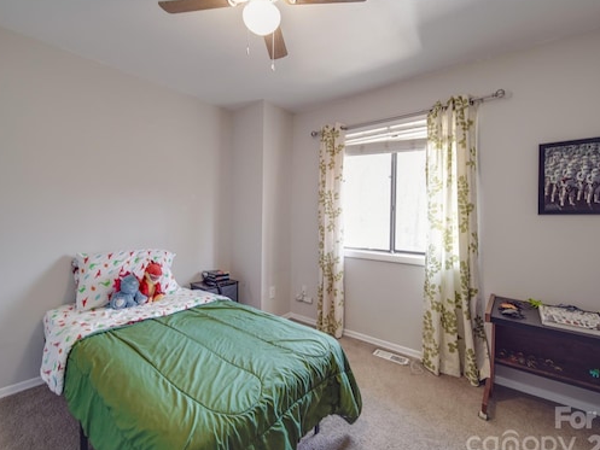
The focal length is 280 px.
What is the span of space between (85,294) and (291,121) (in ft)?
8.82

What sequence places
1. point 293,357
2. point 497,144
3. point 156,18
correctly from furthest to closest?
point 497,144
point 156,18
point 293,357

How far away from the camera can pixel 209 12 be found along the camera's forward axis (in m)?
1.67

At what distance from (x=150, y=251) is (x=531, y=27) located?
3261 mm

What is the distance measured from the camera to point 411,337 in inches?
104

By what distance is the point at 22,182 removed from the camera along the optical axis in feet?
6.31

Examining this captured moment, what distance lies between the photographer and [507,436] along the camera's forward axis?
5.63 feet

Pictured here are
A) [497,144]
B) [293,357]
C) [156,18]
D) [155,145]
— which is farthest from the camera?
[155,145]

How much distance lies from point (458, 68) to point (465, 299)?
1877 mm

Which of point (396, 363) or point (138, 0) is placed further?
point (396, 363)

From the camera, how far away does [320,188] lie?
306 centimetres

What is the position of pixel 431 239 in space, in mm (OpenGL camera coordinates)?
(1102, -118, -2384)

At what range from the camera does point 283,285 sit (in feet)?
11.1

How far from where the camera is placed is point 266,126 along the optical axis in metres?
3.05

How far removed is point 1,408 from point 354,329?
110 inches

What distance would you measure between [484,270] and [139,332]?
2.52 meters

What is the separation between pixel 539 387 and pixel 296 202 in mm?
2629

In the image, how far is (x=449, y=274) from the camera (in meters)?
2.30

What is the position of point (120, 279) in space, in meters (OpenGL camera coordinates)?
(-1.41, -0.42, -2.17)

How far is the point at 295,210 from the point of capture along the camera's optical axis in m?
3.41

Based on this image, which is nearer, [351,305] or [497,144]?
[497,144]

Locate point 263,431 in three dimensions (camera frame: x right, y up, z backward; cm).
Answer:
(-15, -84, -115)

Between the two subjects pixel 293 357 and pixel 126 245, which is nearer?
pixel 293 357
